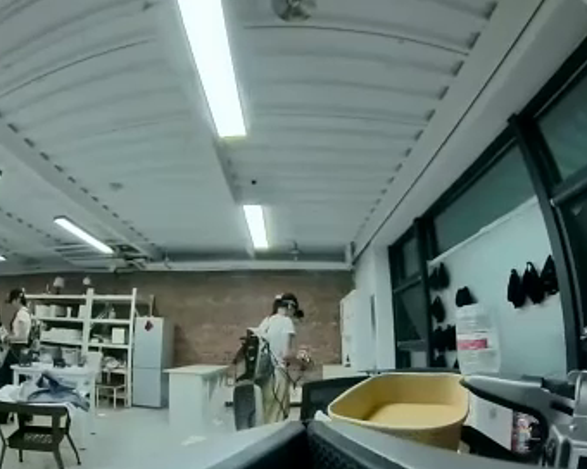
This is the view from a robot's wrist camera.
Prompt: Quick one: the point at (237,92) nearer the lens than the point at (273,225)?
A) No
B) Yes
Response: B

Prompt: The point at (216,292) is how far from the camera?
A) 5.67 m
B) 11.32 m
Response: A

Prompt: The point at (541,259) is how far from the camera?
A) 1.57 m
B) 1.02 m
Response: A

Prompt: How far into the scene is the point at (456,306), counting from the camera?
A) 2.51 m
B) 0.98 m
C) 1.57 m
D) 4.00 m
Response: A

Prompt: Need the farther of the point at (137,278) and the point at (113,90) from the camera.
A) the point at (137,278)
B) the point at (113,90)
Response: A

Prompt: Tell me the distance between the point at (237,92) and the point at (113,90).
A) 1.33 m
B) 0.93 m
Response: A

